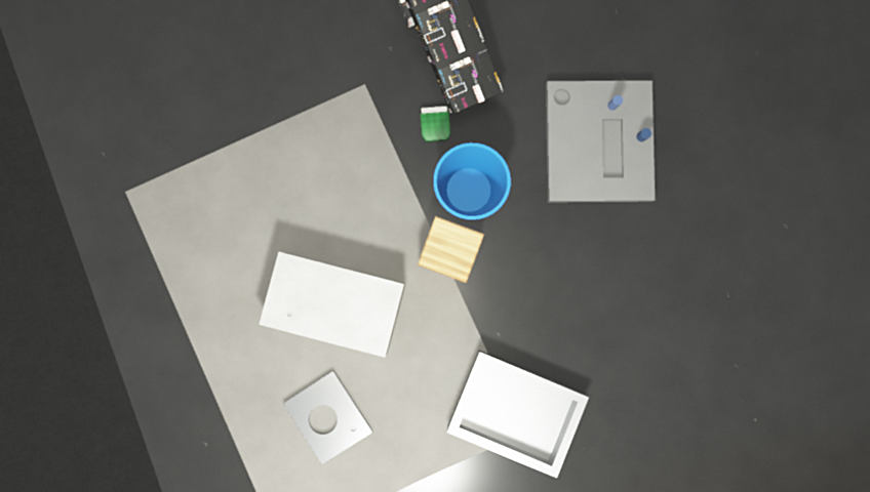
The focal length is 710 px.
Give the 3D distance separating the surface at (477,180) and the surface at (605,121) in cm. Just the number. 16.0
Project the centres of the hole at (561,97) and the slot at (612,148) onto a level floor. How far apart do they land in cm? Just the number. 8.1
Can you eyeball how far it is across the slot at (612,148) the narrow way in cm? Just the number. 2.3
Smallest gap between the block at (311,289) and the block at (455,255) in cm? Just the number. 2.5
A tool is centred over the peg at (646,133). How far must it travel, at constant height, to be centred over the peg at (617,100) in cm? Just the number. 4.8
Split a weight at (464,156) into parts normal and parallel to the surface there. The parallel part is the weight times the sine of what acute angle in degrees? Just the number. 80
